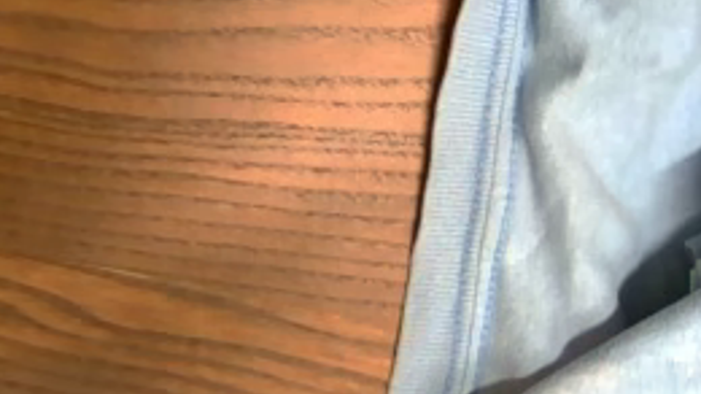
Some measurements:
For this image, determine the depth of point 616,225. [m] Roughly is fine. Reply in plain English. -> Point 616,225 appears at a camera distance of 0.24 metres.
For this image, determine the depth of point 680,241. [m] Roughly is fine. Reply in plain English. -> Point 680,241 appears at a camera distance of 0.25 metres.
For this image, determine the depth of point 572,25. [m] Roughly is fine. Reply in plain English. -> Point 572,25 appears at a camera distance of 0.23 metres.
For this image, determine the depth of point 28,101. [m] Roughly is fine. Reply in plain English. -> Point 28,101 appears at a camera distance of 0.21 metres.
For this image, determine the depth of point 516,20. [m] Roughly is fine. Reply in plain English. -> Point 516,20 appears at a camera distance of 0.23 metres.
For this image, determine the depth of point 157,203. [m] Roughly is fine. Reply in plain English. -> Point 157,203 appears at a camera distance of 0.22 metres.
